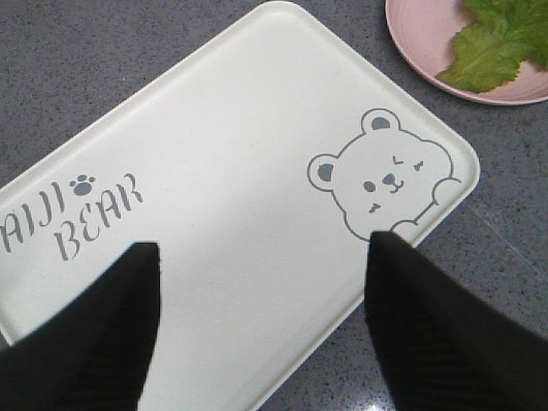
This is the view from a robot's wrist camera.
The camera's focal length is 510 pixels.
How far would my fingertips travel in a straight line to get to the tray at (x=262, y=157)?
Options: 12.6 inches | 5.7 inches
12.6 inches
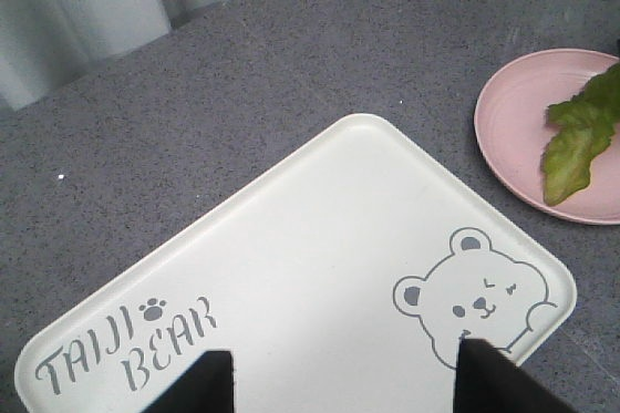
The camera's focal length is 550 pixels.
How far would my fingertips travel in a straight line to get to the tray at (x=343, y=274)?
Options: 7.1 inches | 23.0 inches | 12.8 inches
12.8 inches
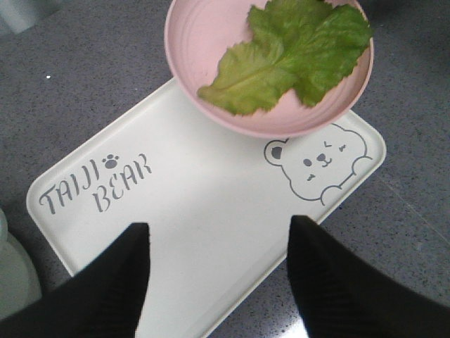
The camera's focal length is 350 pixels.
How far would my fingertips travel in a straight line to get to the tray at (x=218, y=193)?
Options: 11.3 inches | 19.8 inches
11.3 inches
